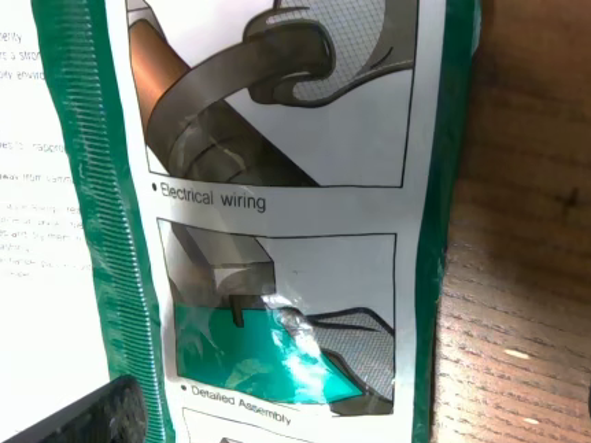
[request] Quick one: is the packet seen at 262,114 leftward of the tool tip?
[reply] Yes
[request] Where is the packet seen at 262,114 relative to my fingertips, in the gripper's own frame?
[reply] Left: 1.7cm / up: 5.9cm / forward: 1.2cm
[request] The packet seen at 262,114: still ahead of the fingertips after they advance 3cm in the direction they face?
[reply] No
